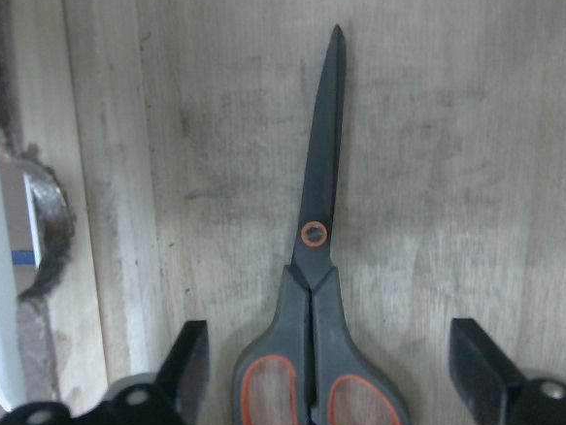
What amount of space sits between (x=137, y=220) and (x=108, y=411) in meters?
0.09

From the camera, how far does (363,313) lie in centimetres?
19.5

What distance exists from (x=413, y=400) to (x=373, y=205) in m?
0.09

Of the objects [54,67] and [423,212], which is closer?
[54,67]

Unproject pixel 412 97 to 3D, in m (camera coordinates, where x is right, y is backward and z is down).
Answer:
(0.051, -0.179, -0.046)

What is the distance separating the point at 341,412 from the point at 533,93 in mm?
157

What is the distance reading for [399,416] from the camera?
19.3 cm

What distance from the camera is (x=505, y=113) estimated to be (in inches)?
6.96

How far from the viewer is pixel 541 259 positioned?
0.607 ft

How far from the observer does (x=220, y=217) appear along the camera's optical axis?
19.4cm

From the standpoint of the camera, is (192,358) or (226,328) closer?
(192,358)

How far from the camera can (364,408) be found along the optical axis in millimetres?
202

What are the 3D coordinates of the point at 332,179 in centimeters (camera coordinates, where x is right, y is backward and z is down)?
(2.0, -18.2, -1.3)

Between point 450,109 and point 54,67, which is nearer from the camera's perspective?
point 54,67

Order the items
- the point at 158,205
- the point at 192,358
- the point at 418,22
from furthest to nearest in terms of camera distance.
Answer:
the point at 158,205
the point at 418,22
the point at 192,358

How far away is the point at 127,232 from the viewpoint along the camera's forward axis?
0.558ft

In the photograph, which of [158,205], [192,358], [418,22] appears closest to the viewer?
[192,358]

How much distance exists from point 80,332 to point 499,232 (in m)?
0.16

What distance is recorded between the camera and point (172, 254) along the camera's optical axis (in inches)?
7.79

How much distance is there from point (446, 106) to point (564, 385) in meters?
0.11

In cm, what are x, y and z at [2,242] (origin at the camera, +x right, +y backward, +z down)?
(-10.4, -17.2, 1.1)

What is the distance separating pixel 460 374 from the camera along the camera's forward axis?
134 mm

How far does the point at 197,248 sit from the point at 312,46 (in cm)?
9.6
